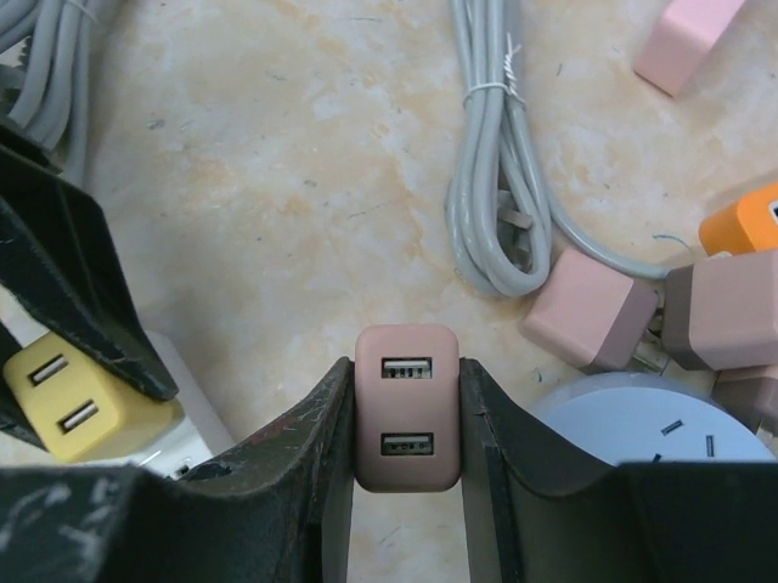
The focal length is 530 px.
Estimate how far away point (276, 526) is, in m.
0.051
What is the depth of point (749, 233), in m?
0.219
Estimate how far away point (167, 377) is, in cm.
18.7
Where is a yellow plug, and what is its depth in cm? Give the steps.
Pixel: (92, 418)
Opposite edges: (56, 456), (105, 370)
Size in pixels = sqrt((105 - 56)^2 + (456 - 370)^2) = 99 px
Physical size ≈ 2.8 cm
Depth = focal length * physical size / size in pixels = 530 * 2.8 / 99 = 15.0 cm
